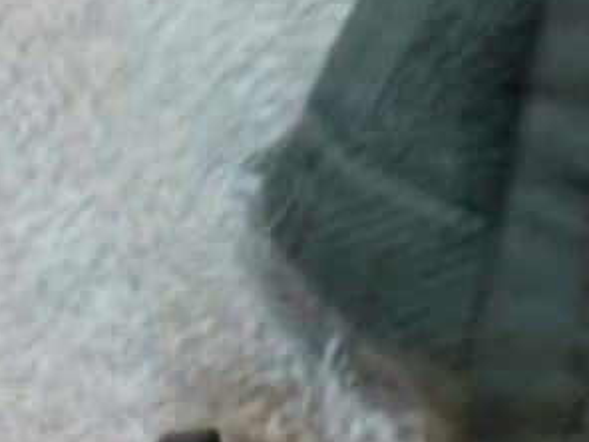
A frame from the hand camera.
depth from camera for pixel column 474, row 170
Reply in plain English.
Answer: I'd say 0.144 meters.
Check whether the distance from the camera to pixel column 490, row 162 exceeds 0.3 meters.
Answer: no
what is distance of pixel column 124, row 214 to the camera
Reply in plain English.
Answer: Close to 0.148 meters.
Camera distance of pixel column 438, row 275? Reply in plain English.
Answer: Maybe 0.144 meters.
